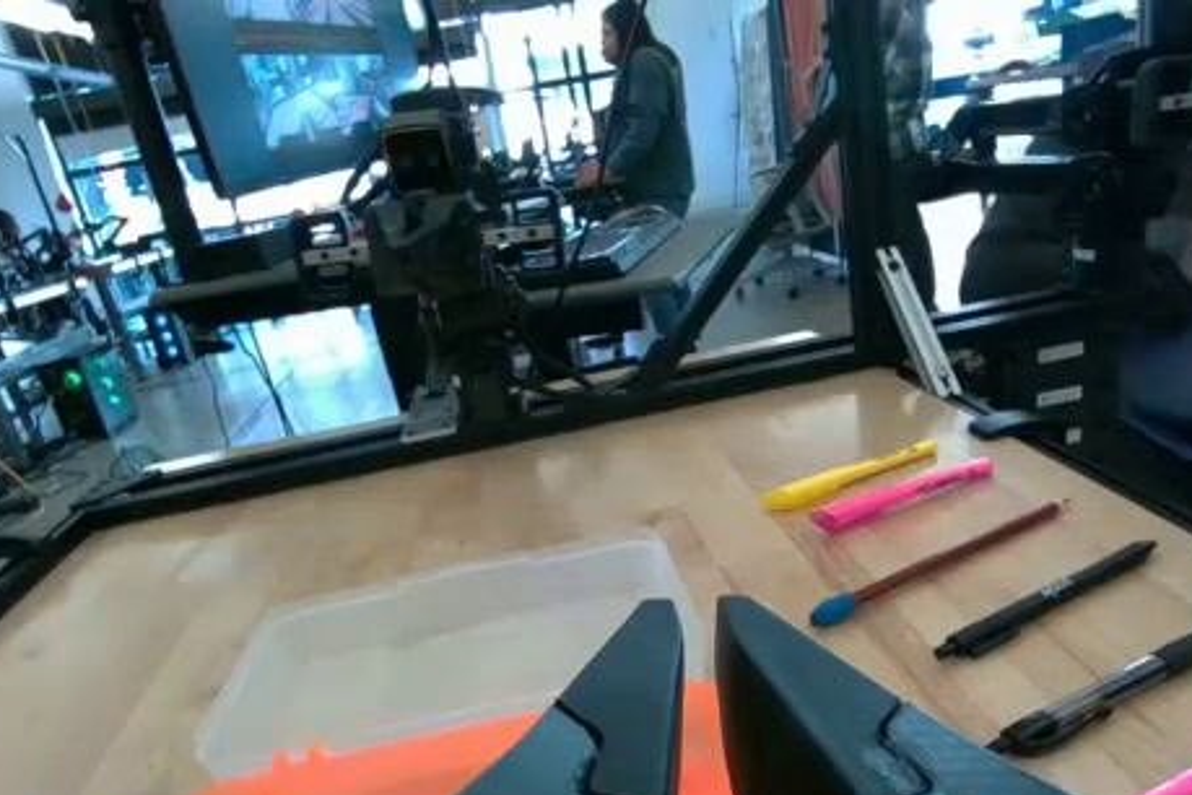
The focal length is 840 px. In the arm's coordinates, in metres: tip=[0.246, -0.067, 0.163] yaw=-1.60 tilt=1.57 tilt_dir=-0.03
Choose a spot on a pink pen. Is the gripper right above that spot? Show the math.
Pink pen: at (860, 507)
Where the gripper would land: below the image
Gap right in the image ≈ 0.113 m
Gap up in the image ≈ 0.372 m
Image right, in the arm's axes = (cos(yaw), sin(yaw)) = (cos(-1.60), sin(-1.60)) = (-0.029, -1.000)
Image up, in the arm's axes = (-sin(yaw), cos(yaw)) = (1.000, -0.029)
Move = gap right × image right + gap up × image up = 0.113 × (-0.029, -1.000) + 0.372 × (1.000, -0.029) = (0.369, -0.124) m
Goal = tip + move = (0.246, -0.067) + (0.369, -0.124) = (0.615, -0.191) m
Length of the move = √(0.369² + (-0.124)²) = 0.389 m
Lined up (within 0.02 m)? 0.389 ≥ 0.02, so no
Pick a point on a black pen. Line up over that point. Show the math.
Black pen: at (1001, 624)
Where the gripper would land: below the image
Gap right in the image ≈ 0.141 m
Gap up in the image ≈ 0.238 m
Image right, in the arm's axes = (cos(yaw), sin(yaw)) = (cos(-1.60), sin(-1.60)) = (-0.029, -1.000)
Image up, in the arm's axes = (-sin(yaw), cos(yaw)) = (1.000, -0.029)
Move = gap right × image right + gap up × image up = 0.141 × (-0.029, -1.000) + 0.238 × (1.000, -0.029) = (0.234, -0.148) m
Goal = tip + move = (0.246, -0.067) + (0.234, -0.148) = (0.480, -0.215) m
Length of the move = √(0.234² + (-0.148)²) = 0.277 m
Lined up before the move (within 0.02 m)? 0.277 ≥ 0.02, so no
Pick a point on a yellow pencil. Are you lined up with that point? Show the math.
Yellow pencil: at (798, 494)
Where the gripper would land: below the image
Gap right in the image ≈ 0.083 m
Gap up in the image ≈ 0.409 m
Image right, in the arm's axes = (cos(yaw), sin(yaw)) = (cos(-1.60), sin(-1.60)) = (-0.029, -1.000)
Image up, in the arm's axes = (-sin(yaw), cos(yaw)) = (1.000, -0.029)
Move = gap right × image right + gap up × image up = 0.083 × (-0.029, -1.000) + 0.409 × (1.000, -0.029) = (0.407, -0.095) m
Goal = tip + move = (0.246, -0.067) + (0.407, -0.095) = (0.653, -0.162) m
Length of the move = √(0.407² + (-0.095)²) = 0.418 m
Lined up (within 0.02 m)? 0.418 ≥ 0.02, so no
